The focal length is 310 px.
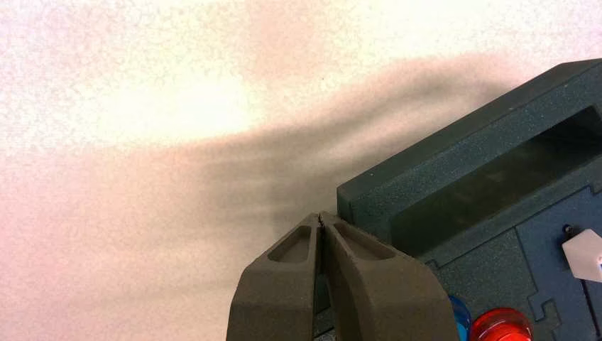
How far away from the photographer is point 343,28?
177 mm

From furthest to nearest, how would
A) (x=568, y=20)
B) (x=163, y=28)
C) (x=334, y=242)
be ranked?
1. (x=568, y=20)
2. (x=163, y=28)
3. (x=334, y=242)

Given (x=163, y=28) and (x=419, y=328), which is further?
(x=163, y=28)

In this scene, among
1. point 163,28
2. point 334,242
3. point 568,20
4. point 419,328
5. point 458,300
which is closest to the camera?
point 419,328

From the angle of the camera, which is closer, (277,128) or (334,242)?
(334,242)

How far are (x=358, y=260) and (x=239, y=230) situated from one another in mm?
122

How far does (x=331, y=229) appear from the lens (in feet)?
0.378

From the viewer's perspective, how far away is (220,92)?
175 millimetres

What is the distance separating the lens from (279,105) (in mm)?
182

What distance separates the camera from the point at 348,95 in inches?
7.37

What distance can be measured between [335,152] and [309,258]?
0.111m

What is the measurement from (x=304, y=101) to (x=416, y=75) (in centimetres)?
7.2

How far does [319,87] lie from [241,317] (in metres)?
0.144

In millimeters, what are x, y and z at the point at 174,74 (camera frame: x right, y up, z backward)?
(-70, 54, -170)

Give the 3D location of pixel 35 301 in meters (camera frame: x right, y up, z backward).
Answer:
(-0.163, -0.080, -0.188)

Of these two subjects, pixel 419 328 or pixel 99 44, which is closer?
pixel 419 328

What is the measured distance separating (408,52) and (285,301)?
17.0 cm

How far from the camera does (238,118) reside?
181 mm

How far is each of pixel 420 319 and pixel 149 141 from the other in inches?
6.47

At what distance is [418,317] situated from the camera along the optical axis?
0.227 feet

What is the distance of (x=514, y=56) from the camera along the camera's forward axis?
0.650 feet

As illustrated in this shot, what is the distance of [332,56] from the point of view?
0.180 meters

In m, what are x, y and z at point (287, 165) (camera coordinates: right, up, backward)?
(-0.008, 0.004, -0.192)
